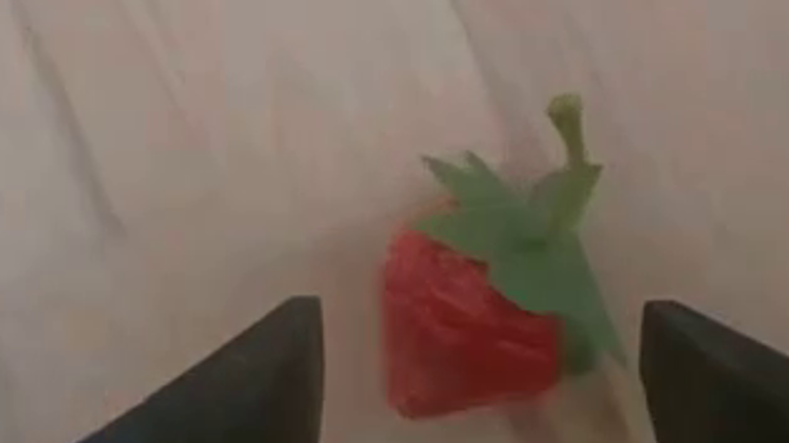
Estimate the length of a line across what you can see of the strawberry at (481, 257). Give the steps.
True size ≈ 3.0 cm
Opposite edges: (384, 267), (578, 248)
Apparent size = √((578 − 384)² + (267 − 248)²) = 195 px
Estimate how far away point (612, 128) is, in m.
0.13
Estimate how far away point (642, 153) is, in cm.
13.1
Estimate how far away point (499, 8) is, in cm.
13.4
